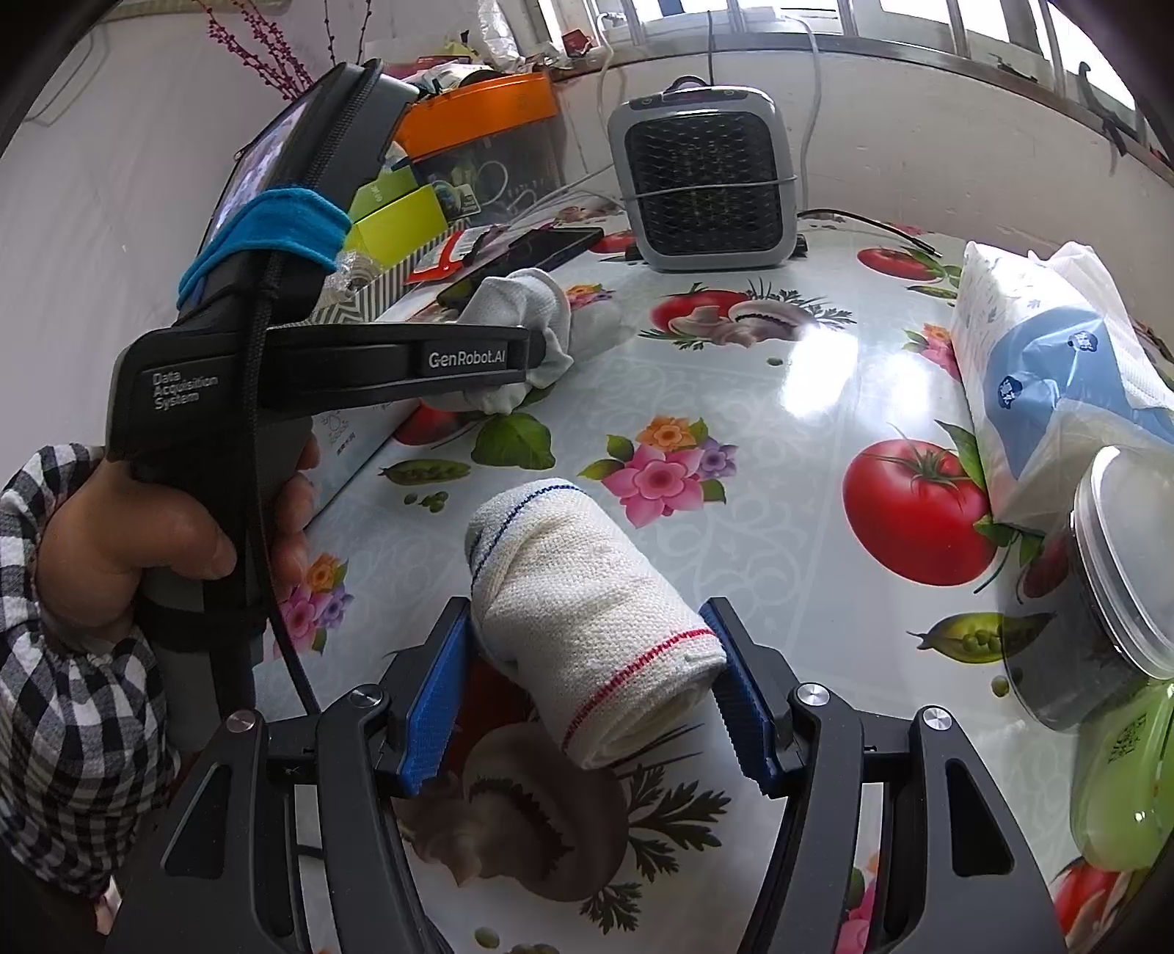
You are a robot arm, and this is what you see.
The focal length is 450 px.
(1) How far should the jaws open to grab the white cloth at (x=577, y=617)? Measure in meters.
Solution: 0.046 metres
(2) Camera distance of the white cloth at (x=577, y=617)? Measure in meters.
Solution: 0.094 metres
